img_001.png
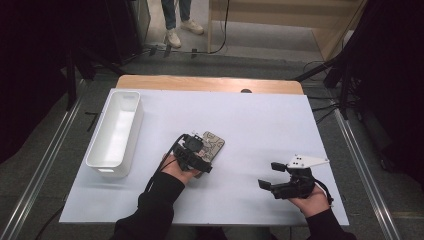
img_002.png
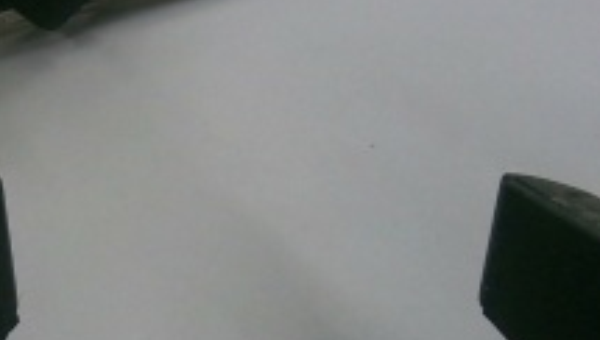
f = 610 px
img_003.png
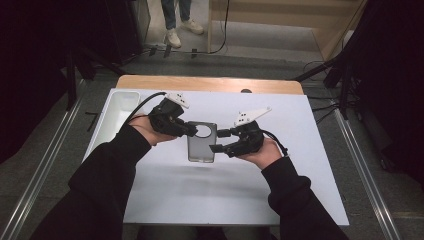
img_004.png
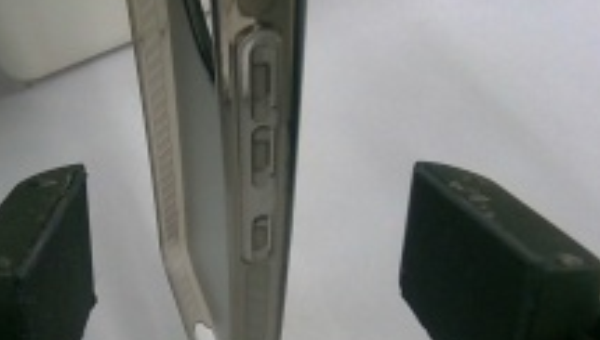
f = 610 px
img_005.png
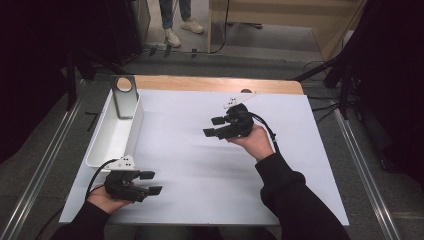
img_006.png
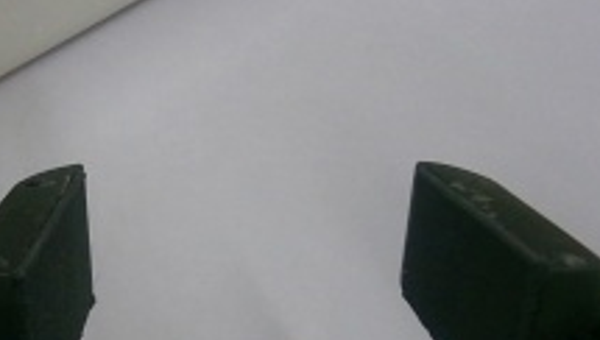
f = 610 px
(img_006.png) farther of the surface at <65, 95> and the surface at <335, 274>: The surface at <65, 95>
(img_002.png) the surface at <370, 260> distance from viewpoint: 16.6 centimeters
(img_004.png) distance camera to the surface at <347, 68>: 33.2 centimeters
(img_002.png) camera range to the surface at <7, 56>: 24.2 centimeters
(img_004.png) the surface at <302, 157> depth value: 29.2 centimeters
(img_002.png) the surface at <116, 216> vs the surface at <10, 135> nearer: The surface at <116, 216>
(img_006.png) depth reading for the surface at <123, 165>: 27.3 centimeters
